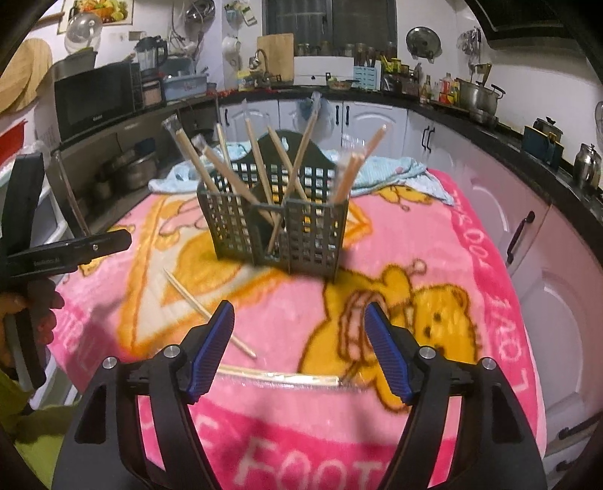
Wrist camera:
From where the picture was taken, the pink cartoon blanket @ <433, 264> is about 12 inches away.
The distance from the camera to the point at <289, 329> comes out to 9 inches.
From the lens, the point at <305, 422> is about 6 inches away.
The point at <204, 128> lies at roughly 56 inches from the camera.
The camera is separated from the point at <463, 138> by 21 inches.
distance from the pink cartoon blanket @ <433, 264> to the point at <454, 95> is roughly 61 inches
